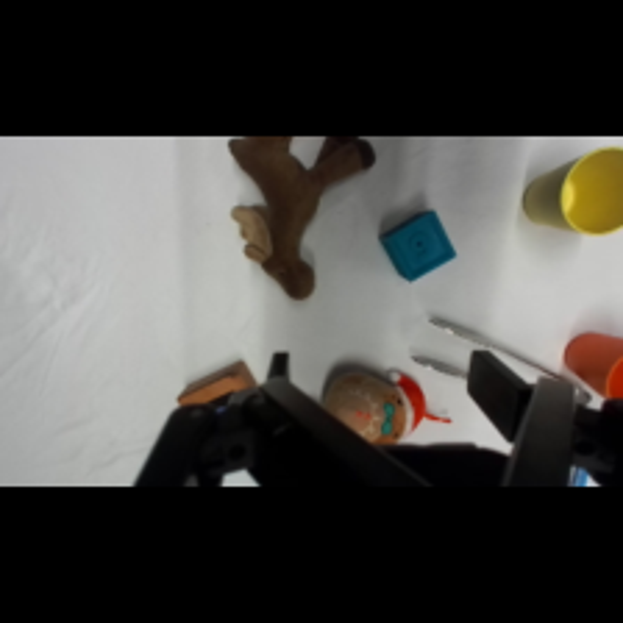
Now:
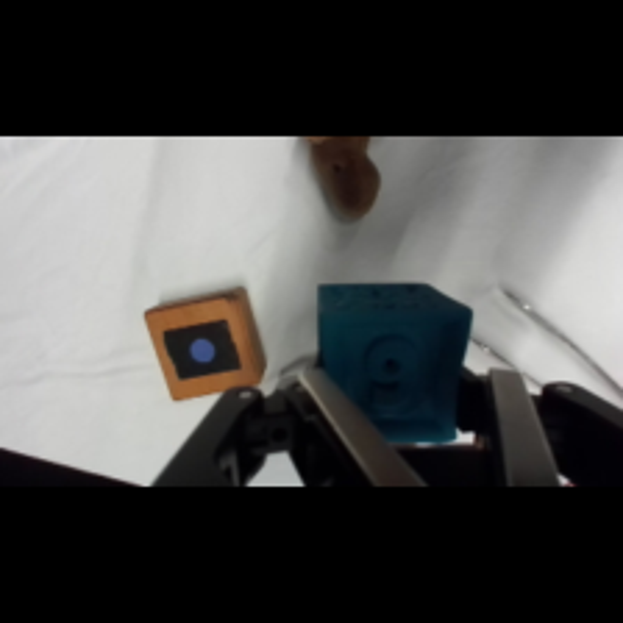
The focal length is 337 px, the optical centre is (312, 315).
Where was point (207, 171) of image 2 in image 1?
[195, 288]
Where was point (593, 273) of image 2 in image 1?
[495, 289]
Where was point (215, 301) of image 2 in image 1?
[223, 379]
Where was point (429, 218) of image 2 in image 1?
[360, 281]
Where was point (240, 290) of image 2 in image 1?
[239, 364]
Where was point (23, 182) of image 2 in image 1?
[75, 327]
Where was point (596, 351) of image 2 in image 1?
[516, 345]
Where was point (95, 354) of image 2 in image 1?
[150, 432]
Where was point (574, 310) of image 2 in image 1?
[489, 318]
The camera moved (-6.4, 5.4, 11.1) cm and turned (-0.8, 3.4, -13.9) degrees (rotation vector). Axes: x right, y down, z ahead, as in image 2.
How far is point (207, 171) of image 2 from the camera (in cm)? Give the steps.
Match in image 1: (195, 288)
Lens distortion: small
Corrected for the turn = (195, 288) rotated by (0.8, -3.4, 13.9) degrees = (183, 252)
Parallax in y = 252 - 171 = 81 px
Pixels from centre = 252 - 315 = -63 px
Depth = (focal length * move down - pixels from centre * move ahead) / parallax = (337 * 5.4 - (-63) * 11.1) / 81 = (1819.8 - (-699.3)) / 81 = 2519.1 / 81 = 31.1 cm
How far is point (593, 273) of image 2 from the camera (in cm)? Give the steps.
Match in image 1: (495, 289)
Lens distortion: small
Corrected for the turn = (495, 289) rotated by (0.8, -3.4, 13.9) degrees = (471, 326)
Parallax in x = 471 - 593 = -122 px
Pixels from centre = 471 - 312 = 159 px
Depth = (focal length * move right - pixels from centre * move ahead) / parallax = (337 * (-6.4) - 159 * 11.1) / (-122) = (-2156.8 - 1764.9) / (-122) = -3921.7 / (-122) = 32.1 cm
